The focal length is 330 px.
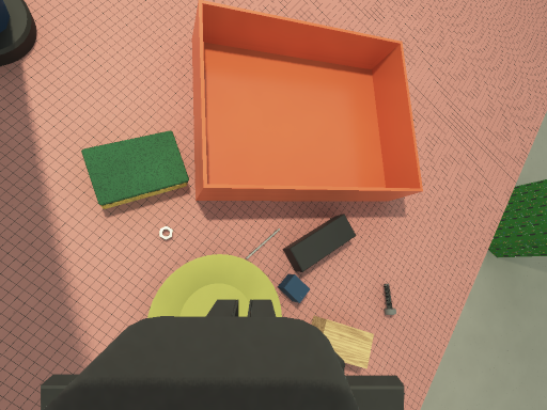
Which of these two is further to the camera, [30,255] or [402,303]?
[402,303]

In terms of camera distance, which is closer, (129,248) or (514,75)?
(129,248)

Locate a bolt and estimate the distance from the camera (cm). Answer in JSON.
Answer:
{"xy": [389, 301], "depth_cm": 43.5}

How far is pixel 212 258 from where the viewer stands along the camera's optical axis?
1.193 ft

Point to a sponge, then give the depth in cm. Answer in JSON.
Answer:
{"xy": [135, 169], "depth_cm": 34.2}

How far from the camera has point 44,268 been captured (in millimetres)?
323

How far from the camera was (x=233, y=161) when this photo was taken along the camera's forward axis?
0.405m

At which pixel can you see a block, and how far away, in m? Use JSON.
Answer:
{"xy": [294, 288], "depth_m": 0.381}

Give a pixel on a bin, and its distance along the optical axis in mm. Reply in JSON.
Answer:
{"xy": [298, 111], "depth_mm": 449}

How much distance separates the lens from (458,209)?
519mm

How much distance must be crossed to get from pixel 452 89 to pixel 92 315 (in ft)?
2.032

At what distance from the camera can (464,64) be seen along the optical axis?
1.917 ft

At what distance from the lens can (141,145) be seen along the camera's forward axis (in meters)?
0.348

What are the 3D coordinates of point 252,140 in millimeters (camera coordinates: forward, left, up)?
(418, 26, 82)

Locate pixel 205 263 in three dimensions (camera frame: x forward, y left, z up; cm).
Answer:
(36.1, 7.4, -6.4)

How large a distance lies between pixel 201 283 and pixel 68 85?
0.259 meters

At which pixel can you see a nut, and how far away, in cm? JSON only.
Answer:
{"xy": [162, 236], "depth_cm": 35.8}

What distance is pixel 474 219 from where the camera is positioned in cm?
52.6

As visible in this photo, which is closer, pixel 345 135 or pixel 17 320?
pixel 17 320

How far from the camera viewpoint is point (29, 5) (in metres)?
0.361

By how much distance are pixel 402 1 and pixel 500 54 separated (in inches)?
8.98

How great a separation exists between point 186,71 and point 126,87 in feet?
0.242
